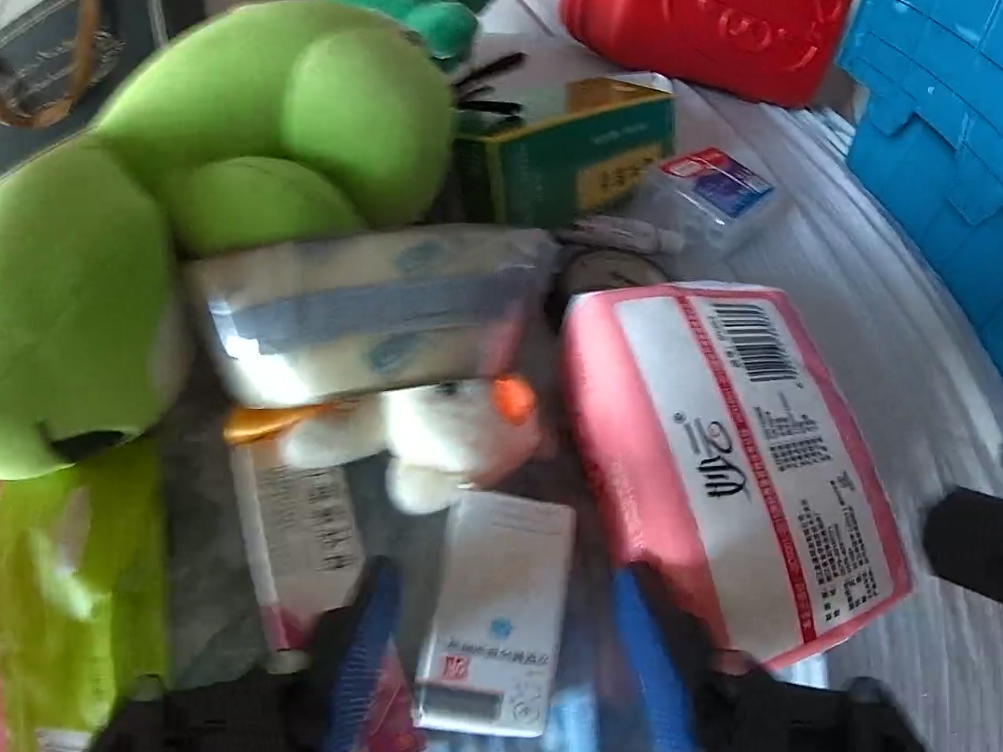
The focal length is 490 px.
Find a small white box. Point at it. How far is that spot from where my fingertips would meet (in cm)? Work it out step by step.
Where the fingertips would meet: at (502, 570), depth ≈ 13.1 cm
Small white box: at (489, 661), depth ≈ 10.6 cm
Ahead = object depth - fingertip depth = 10.6 - 13.1 = -2.5 cm
Right of the fingertips ≈ -0.3 cm
Down from the fingertips ≈ 1.6 cm
Straight-line distance = √(ahead² + right² + down²) = √((-2.5)² + (-0.3)² + 1.6²) = 3.0 cm
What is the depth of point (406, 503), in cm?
12.8
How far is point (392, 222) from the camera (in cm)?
13.9
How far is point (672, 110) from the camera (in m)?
0.22
